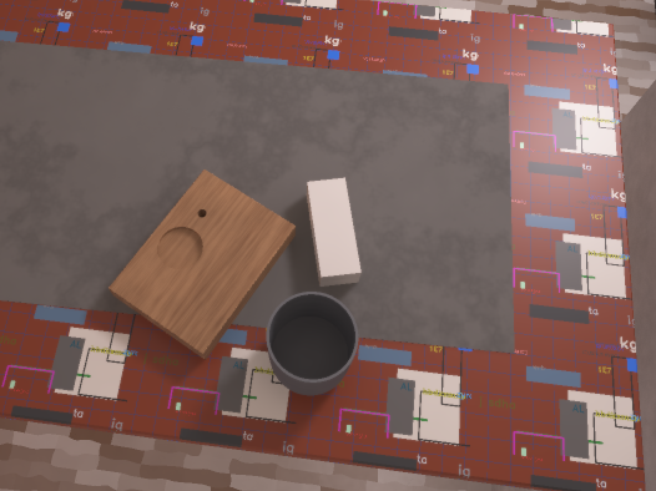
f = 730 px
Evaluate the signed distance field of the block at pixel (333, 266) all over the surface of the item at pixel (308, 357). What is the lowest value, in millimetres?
29
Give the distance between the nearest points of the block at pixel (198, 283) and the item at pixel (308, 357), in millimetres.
39
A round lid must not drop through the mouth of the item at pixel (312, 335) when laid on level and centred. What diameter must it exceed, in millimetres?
73
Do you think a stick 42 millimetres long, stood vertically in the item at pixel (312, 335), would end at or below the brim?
Yep.
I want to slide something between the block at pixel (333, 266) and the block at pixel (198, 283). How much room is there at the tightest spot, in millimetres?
17
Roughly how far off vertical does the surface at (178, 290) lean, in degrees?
90
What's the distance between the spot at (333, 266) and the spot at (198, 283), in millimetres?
127
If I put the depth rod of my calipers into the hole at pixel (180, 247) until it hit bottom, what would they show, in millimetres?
5
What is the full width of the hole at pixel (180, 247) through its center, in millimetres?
43
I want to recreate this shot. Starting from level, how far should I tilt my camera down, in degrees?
69
